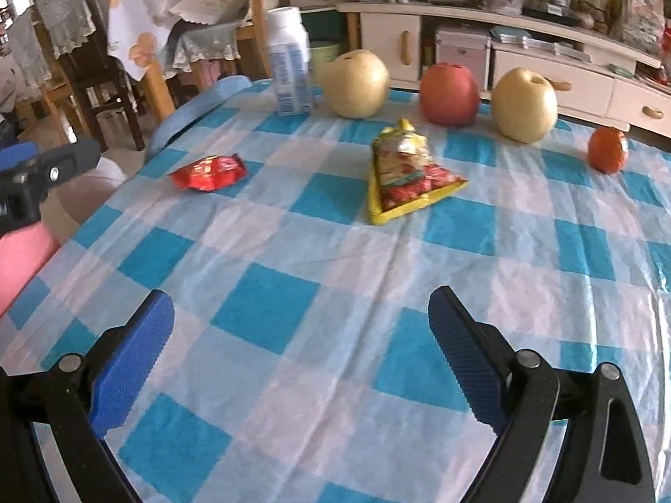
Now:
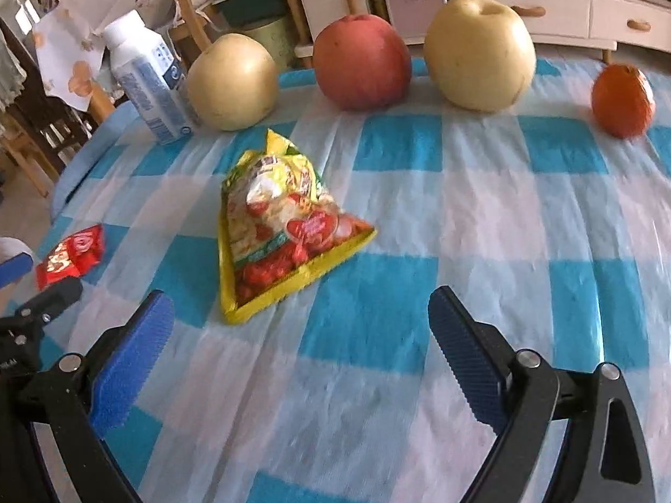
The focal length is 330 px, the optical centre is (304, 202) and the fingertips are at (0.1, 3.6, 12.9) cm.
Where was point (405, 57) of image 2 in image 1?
[479, 98]
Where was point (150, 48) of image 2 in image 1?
[303, 40]
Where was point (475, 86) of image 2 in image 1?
[519, 124]
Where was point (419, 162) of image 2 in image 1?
[482, 161]
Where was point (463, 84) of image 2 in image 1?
[512, 121]
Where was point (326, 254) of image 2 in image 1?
[439, 190]
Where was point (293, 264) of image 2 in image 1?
[421, 191]
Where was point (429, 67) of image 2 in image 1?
[492, 107]
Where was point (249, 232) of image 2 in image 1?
[396, 168]
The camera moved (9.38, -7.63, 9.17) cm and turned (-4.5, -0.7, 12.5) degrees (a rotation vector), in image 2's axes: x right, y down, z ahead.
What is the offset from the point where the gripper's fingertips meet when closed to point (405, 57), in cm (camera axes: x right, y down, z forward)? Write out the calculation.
Same point in image 1: (479, 98)
Lens distortion: too large to triangulate
Depth by eye ≈ 21.2 cm
Right of the camera ≈ 7.3 cm
Down from the camera ≈ -10.4 cm
Offset = (right, down, depth) - fingertips = (7.3, -10.4, 21.2) - (0.1, 3.6, 12.9) = (7.2, -14.0, 8.3) cm
Would the fingertips close on that exact spot? no
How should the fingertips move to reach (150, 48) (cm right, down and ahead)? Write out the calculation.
Same point in image 1: (303, 40)
Lens distortion: too large to triangulate
Depth by eye ≈ 24.3 cm
Right of the camera ≈ -13.4 cm
Down from the camera ≈ -13.4 cm
Offset = (right, down, depth) - fingertips = (-13.4, -13.4, 24.3) - (0.1, 3.6, 12.9) = (-13.5, -17.0, 11.4) cm
Would the fingertips close on that exact spot? no
